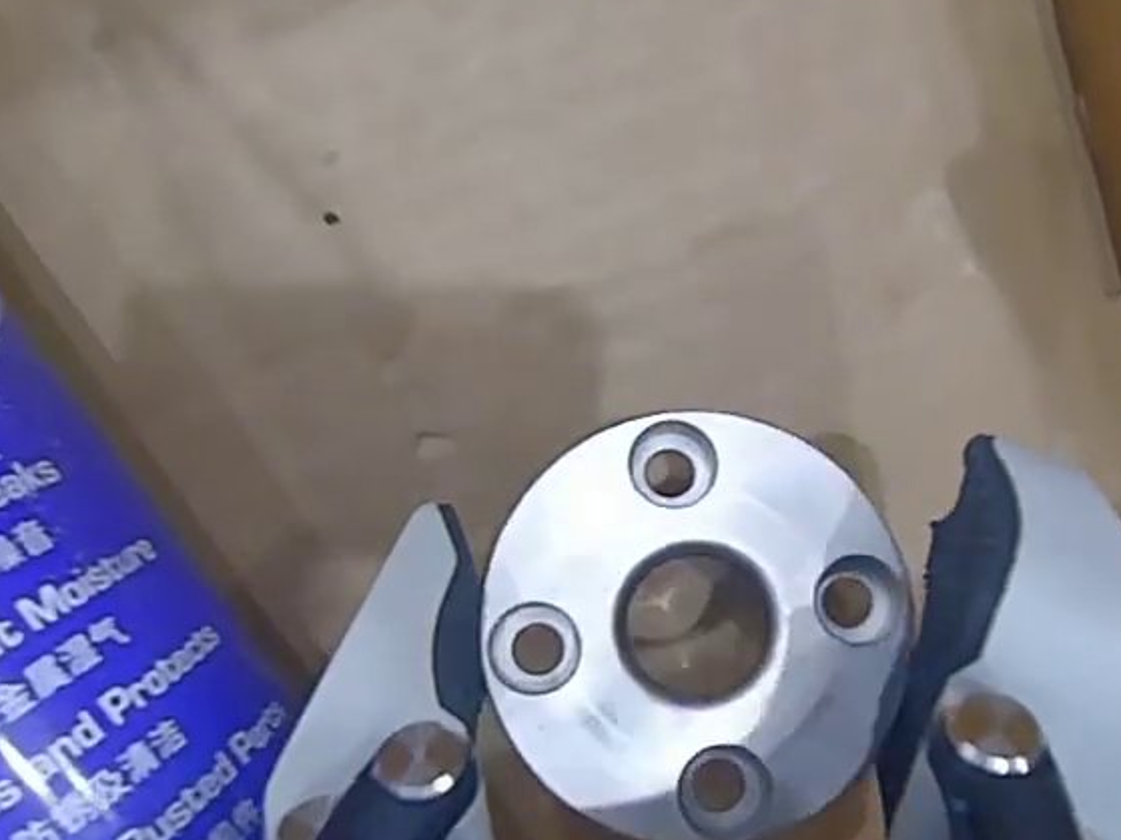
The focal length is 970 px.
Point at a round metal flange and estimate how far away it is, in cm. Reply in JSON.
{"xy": [692, 596], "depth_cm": 14.7}
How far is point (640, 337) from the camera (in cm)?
14.2
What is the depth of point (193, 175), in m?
0.134
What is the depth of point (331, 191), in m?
0.135
